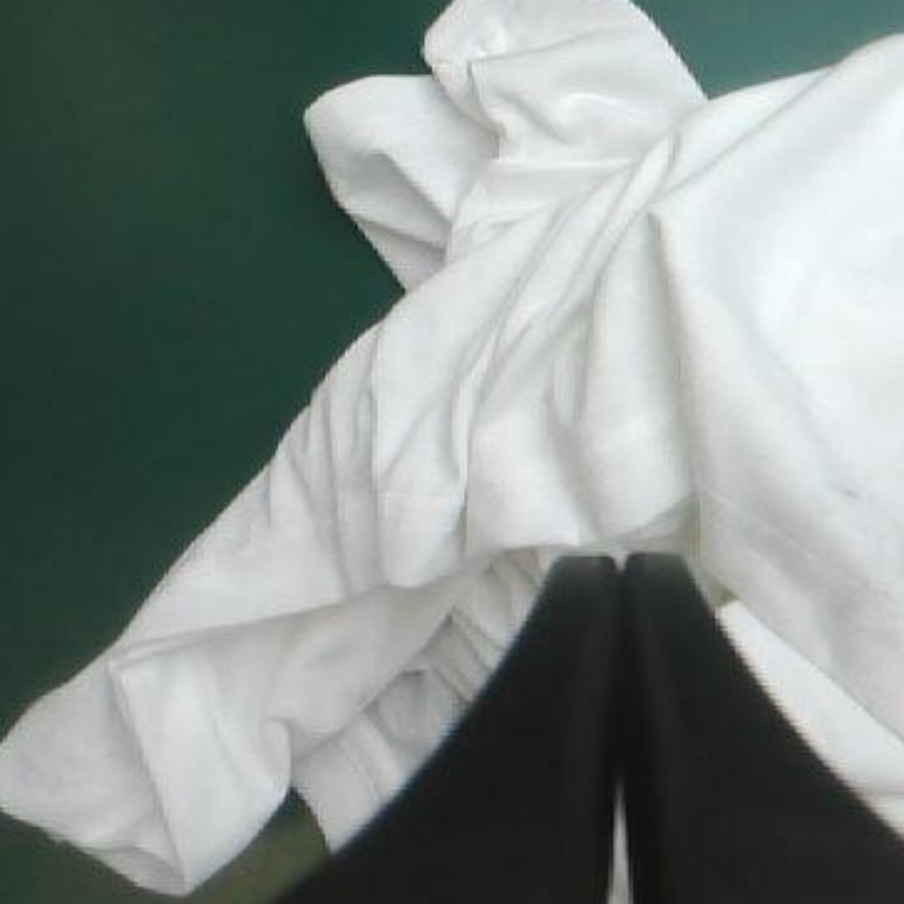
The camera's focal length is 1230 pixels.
Input: 30 cm forward along the gripper axis — would that still leave it short of the T-shirt at pixel x=828, y=356?
Output: No.
Input: Find the left/right offset of the T-shirt at pixel x=828, y=356 relative to the tips of the gripper. (Unit: centimetres) Roughly is fine. Count left as positive.
Output: -5
